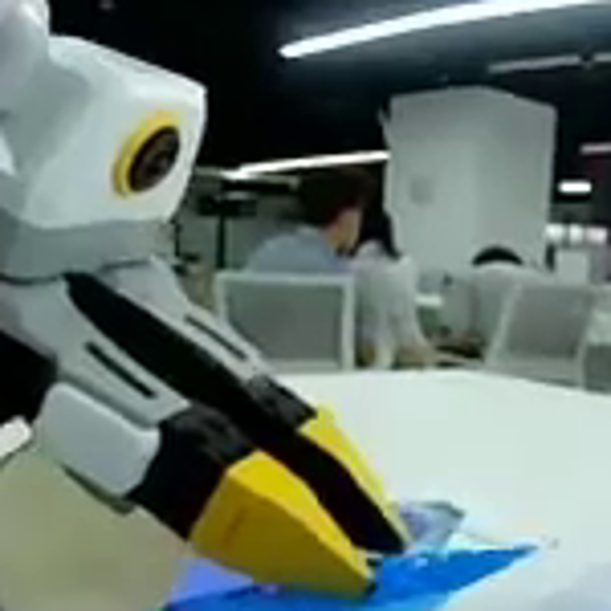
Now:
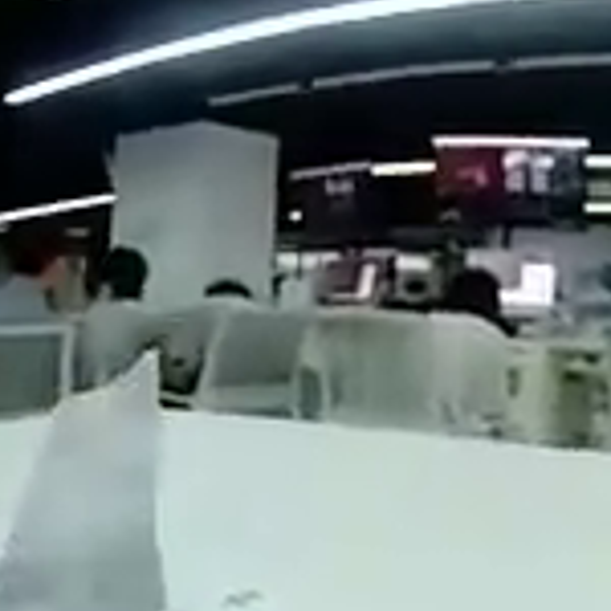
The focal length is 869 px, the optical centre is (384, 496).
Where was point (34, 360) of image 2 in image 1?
[318, 310]
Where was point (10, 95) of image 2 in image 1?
[286, 49]
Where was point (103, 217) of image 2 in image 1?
[376, 175]
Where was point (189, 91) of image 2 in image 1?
[469, 57]
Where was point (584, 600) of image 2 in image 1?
out of view
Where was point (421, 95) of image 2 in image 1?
out of view
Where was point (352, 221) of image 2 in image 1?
out of view
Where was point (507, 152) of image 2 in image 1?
out of view
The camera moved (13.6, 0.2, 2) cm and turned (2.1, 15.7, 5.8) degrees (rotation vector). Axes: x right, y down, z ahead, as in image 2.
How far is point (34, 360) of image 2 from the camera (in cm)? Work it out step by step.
Match in image 1: (318, 310)
Lens distortion: too large to triangulate
Depth ≈ 260.3 cm
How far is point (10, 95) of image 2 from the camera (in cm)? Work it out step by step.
Match in image 1: (286, 49)
Lens distortion: too large to triangulate
Depth ≈ 423.2 cm
